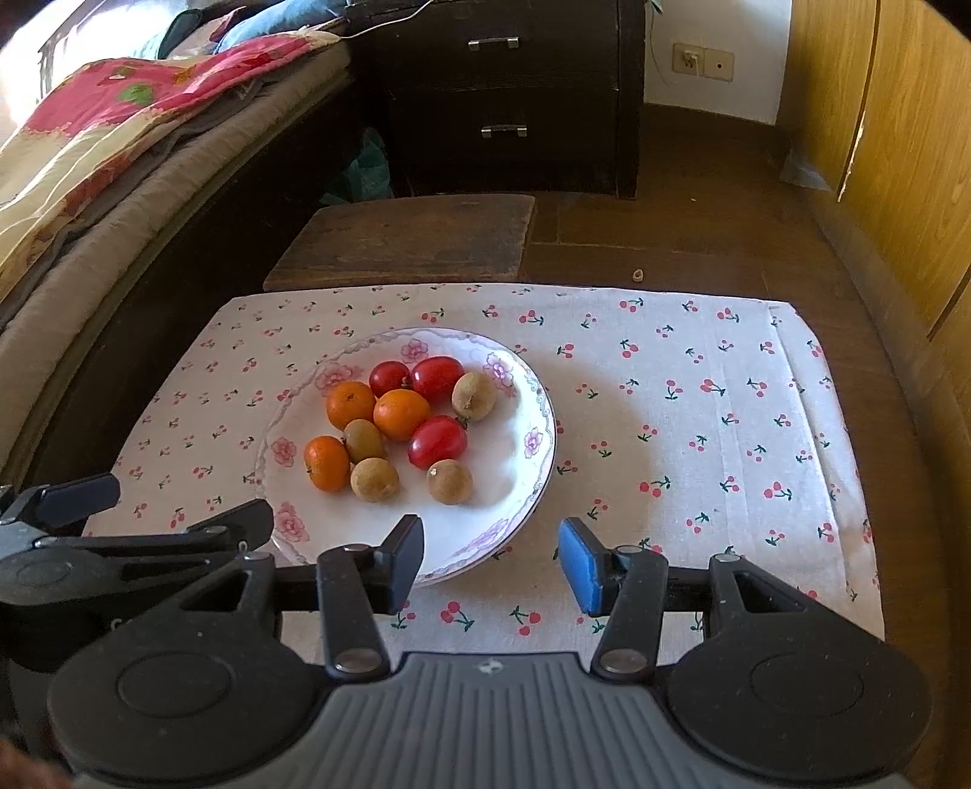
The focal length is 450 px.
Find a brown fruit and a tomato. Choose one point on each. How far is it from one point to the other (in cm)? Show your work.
Brown fruit: at (449, 480), depth ~ 24.6 cm
Tomato: at (440, 439), depth ~ 26.0 cm
Offset in the image plane ~ 2.3 cm
Depth offset = 26.0 - 24.6 = 1.4 cm
Straight-line distance = sqrt(offset in the image plane**2 + depth offset**2) = sqrt(2.3**2 + 1.4**2) = 2.7 cm
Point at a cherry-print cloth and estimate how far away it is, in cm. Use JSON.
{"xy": [703, 436], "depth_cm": 26.8}
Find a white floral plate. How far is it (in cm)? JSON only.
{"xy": [507, 456], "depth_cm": 26.8}
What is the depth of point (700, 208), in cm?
84.6
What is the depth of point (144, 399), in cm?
36.9
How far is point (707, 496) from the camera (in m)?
0.245
